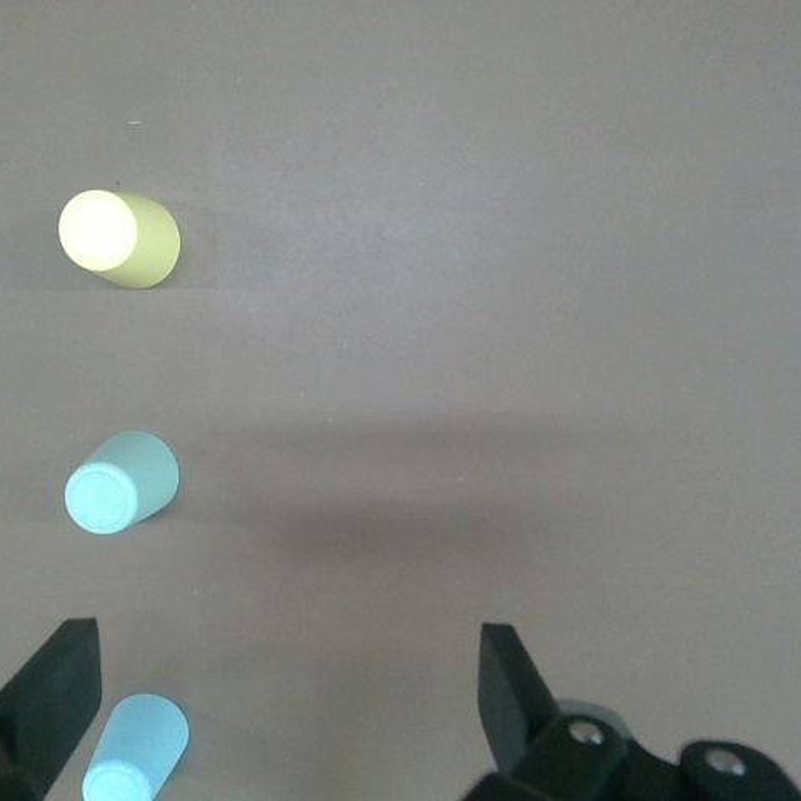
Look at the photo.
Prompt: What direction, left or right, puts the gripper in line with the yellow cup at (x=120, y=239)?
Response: left

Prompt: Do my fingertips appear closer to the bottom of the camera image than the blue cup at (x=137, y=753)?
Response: nope

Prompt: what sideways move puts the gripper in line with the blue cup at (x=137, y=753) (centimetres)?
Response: 14.5 to the left

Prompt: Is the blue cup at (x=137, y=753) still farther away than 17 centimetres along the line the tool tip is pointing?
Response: yep

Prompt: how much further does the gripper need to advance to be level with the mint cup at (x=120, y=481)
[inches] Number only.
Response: 12.4

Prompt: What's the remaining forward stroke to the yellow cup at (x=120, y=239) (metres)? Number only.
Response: 0.299

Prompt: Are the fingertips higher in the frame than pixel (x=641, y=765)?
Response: yep

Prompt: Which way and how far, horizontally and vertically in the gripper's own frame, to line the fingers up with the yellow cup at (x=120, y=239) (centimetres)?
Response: 13.7 to the left, 13.9 up

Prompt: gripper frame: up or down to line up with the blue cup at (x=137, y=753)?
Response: down

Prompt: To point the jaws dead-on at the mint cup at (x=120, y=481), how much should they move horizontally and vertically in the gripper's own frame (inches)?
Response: 5.9 to the left, 1.4 down

